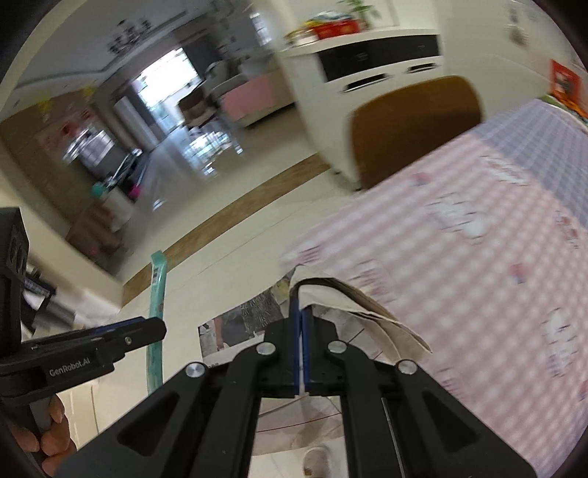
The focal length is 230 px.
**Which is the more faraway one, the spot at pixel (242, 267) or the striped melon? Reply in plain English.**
I can't tell, because I don't see any striped melon.

**Give a pixel on a folded newspaper, and its distance along the optical axis in feet.**
(342, 305), 0.4 feet

**camera to the spot at pixel (433, 279) distance pls
Give it in feet. Reply in plain English.**
The spot at pixel (433, 279) has a depth from the camera of 0.7 feet.

**Could you estimate how far the spot at pixel (195, 104) is from the camera? Give it in feet. Reply in plain English.**
The camera is separated from the spot at pixel (195, 104) by 7.5 feet.

